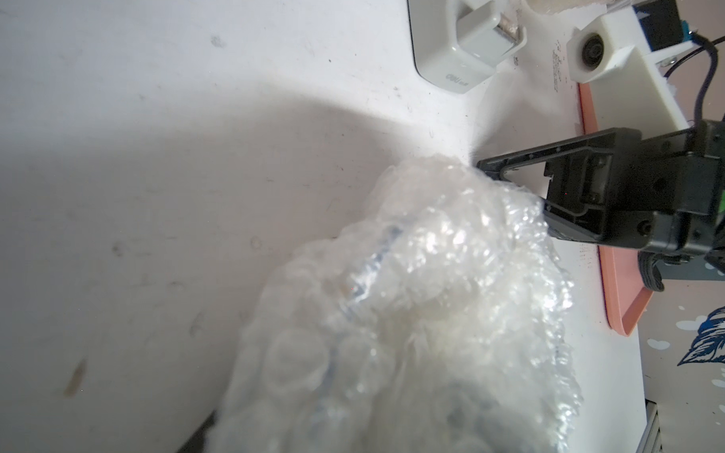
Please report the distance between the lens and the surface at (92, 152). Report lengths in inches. roughly 2.8 inches
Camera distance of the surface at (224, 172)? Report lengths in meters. roughly 0.091 meters
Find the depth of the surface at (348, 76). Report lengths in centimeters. roughly 12.5 centimeters
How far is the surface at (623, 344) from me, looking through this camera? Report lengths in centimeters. roughly 41.4 centimeters
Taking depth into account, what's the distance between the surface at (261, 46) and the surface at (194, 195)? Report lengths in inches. roughly 2.3 inches
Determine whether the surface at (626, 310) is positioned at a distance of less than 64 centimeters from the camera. yes
